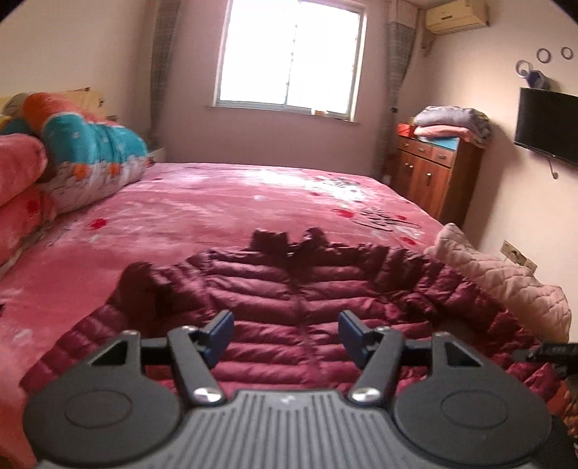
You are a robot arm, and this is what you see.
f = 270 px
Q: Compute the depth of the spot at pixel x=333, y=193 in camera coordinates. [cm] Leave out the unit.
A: 118
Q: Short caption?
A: Maroon garment spread on a pink bed
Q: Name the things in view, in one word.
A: Furnishings
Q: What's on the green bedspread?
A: The bedspread is pink, with dark red clothing on it.
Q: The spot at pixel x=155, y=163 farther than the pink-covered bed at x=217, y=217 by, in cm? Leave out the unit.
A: 69
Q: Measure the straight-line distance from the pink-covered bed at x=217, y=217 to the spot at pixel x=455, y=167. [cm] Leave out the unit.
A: 162
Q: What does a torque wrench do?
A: It tightens a bolt or nut to a set torque.
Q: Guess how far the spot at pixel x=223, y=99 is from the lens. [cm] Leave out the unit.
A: 222
